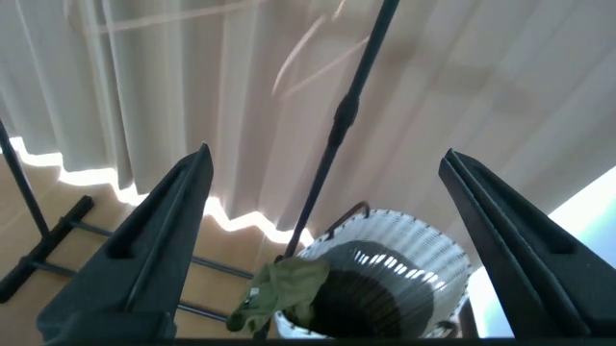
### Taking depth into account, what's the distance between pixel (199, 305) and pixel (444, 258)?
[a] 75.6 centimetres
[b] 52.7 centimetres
a

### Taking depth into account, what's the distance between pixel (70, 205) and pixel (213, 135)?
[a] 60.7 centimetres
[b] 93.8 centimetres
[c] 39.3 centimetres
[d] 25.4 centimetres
a

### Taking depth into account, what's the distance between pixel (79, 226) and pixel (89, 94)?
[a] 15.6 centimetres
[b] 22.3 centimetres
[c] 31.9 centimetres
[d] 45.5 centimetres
d

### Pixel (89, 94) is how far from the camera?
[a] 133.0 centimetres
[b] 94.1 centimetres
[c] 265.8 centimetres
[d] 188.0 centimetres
b

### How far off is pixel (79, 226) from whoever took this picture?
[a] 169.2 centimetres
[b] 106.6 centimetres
b

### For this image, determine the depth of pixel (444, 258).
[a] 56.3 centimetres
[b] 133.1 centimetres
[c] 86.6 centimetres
c

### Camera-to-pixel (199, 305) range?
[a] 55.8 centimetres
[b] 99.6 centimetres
b

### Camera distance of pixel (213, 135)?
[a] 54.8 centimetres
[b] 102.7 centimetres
b

